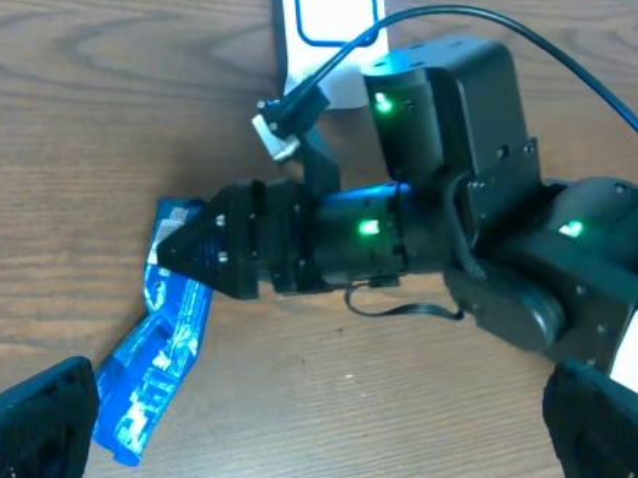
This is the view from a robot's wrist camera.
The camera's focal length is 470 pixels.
To reach the blue packet, the hand has to go left.
The remaining forward travel before the fingers are even with the blue packet is 158 mm.
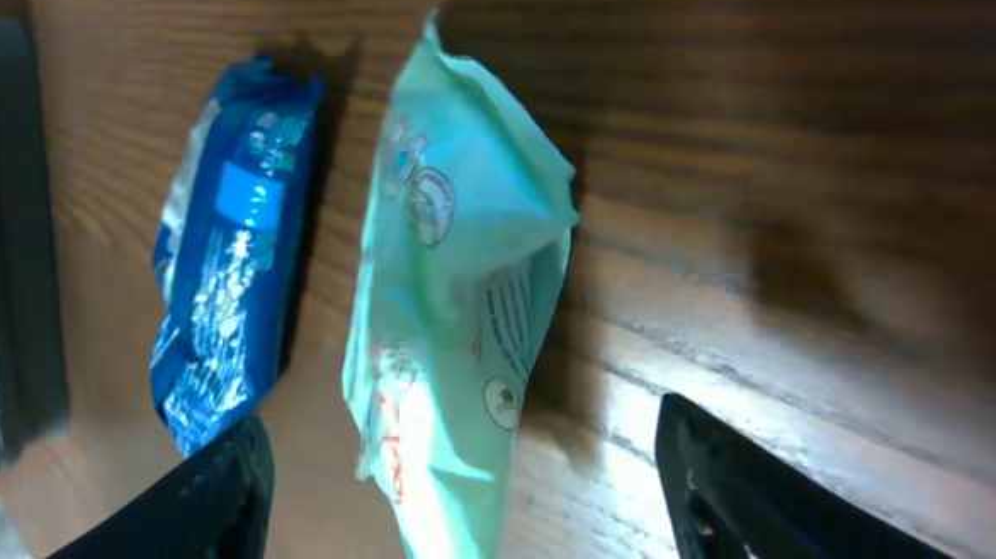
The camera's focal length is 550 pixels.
To reach the blue packet seen at (225, 250), the hand has to go left.
The remaining forward travel before the fingers are even with the teal packet seen at (471, 211) is 22 mm.
